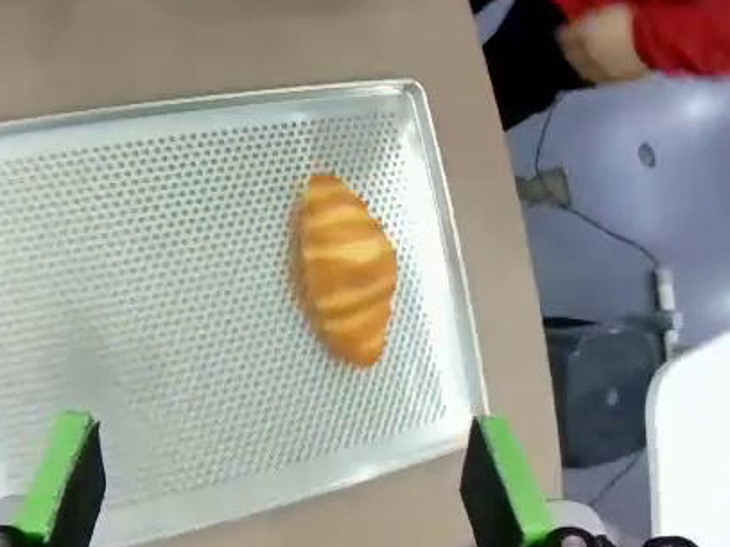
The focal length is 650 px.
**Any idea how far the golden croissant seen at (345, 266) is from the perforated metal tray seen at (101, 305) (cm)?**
Approximately 17.4 centimetres

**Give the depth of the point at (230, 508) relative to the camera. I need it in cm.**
Approximately 44.9 centimetres

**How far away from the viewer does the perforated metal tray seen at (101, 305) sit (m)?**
Approximately 0.427 metres

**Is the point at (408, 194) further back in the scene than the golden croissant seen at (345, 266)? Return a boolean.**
True

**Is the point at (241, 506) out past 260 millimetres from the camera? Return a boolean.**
True

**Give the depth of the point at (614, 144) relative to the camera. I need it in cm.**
Approximately 189.9 centimetres

